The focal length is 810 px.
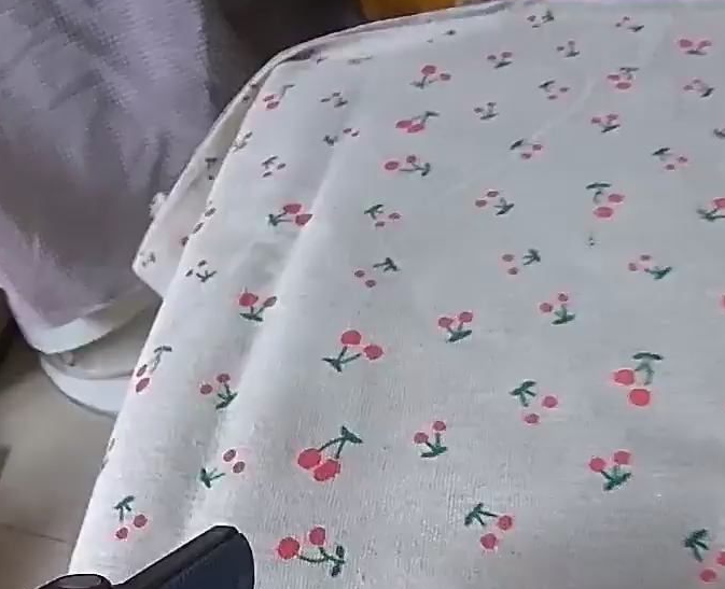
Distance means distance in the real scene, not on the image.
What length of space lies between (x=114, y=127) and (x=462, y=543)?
42.2cm

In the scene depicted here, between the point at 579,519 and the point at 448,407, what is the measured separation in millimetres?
50

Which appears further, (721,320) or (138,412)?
(138,412)

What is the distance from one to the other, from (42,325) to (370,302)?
0.41 meters

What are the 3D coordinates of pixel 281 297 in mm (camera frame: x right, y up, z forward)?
(-27, -1, 264)

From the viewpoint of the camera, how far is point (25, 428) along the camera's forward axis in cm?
73.1

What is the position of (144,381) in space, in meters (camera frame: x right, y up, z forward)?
(-0.071, -0.027, 0.254)

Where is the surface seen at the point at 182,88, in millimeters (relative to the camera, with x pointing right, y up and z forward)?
(-119, 132, 501)

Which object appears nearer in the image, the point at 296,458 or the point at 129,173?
the point at 296,458

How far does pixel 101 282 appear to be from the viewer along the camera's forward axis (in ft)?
1.85

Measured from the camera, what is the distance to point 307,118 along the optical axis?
0.34 meters

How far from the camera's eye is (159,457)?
0.750ft

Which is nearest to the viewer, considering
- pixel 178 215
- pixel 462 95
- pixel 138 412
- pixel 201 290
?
pixel 138 412

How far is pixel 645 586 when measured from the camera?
16.9 centimetres

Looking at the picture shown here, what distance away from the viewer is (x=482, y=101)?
1.061 feet

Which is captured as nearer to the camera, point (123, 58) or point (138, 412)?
point (138, 412)

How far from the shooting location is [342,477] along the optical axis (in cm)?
21.1

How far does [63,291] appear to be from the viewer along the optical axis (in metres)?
0.56

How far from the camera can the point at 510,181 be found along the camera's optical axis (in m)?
0.28

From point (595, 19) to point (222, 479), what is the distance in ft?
0.86

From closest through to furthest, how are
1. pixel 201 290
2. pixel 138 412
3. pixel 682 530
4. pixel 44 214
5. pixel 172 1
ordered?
pixel 682 530 → pixel 138 412 → pixel 201 290 → pixel 172 1 → pixel 44 214

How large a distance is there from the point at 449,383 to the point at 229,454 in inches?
2.59

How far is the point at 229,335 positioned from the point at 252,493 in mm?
62
